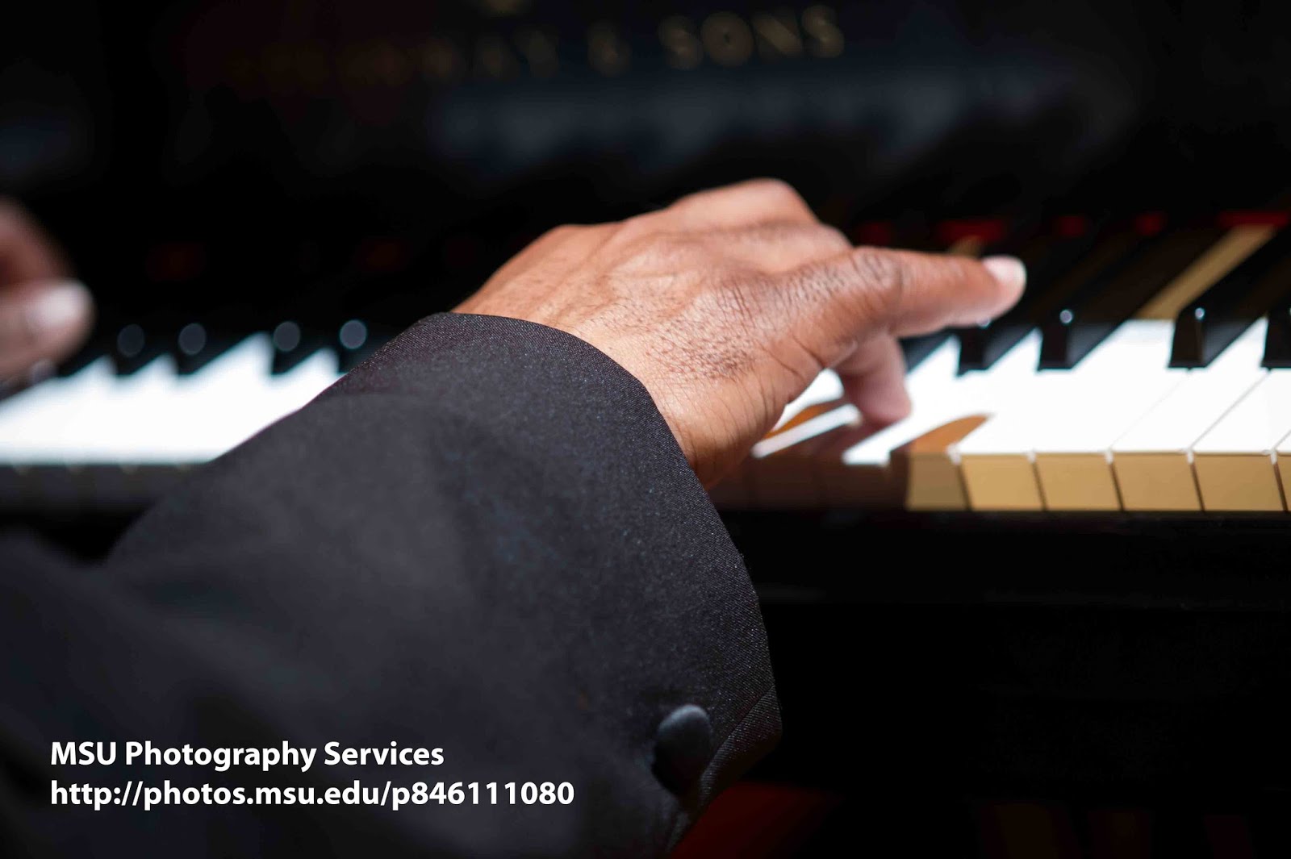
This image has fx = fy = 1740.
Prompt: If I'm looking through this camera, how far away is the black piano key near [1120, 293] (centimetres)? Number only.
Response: 53.1

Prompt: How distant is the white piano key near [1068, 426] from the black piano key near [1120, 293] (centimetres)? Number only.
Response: 8.3

